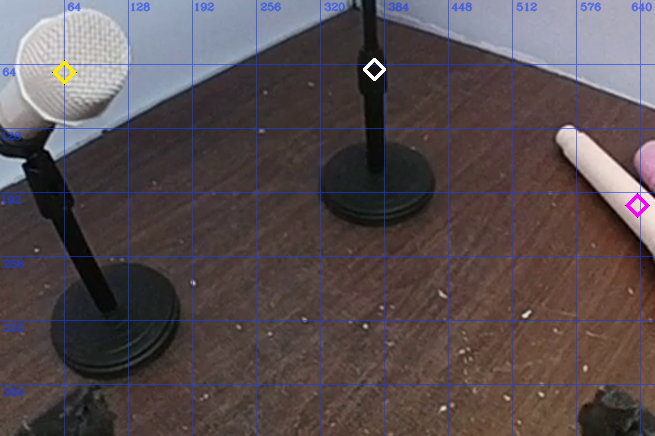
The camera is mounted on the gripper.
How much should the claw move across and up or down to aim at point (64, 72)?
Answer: 11.3 centimeters left and 2.6 centimeters up in the tool frame.
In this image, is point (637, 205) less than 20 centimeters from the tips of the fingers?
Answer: No
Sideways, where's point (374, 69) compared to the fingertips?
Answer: Roughly 2.1 centimeters right.
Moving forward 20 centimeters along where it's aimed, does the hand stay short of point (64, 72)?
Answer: No
